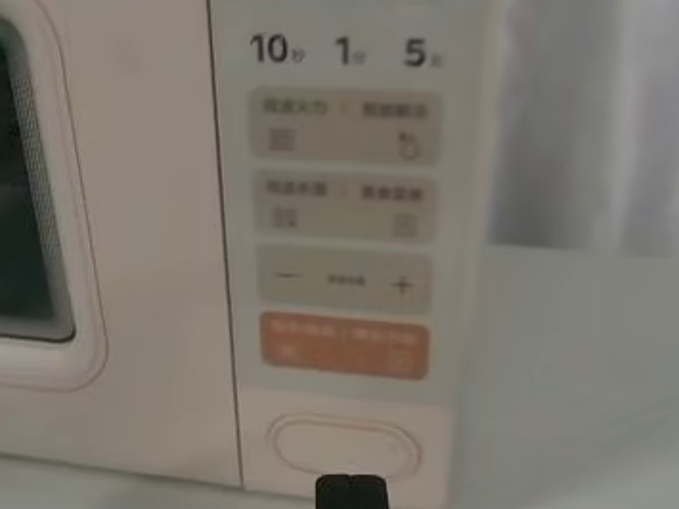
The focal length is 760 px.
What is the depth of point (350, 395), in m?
0.27
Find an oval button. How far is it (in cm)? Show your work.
Position in the image: (316, 444)
Endpoints: (268, 441), (420, 452)
Span in the image = √((420 − 268)² + (452 − 441)²) = 152 px
True span ≈ 5.8 cm
Depth = focal length × true span / span in the image = 760 × 5.8 / 152 = 29.0 cm
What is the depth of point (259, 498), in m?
0.32
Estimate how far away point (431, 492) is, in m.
0.29
